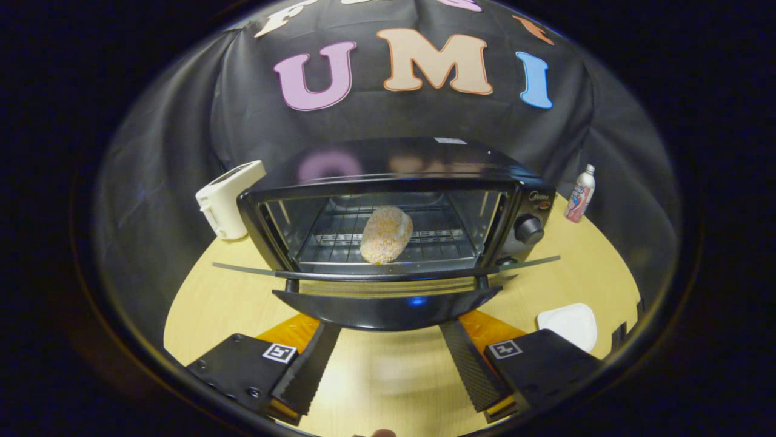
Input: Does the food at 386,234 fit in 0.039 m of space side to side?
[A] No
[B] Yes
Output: A
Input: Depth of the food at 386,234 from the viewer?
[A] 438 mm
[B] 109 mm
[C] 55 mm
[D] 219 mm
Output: D
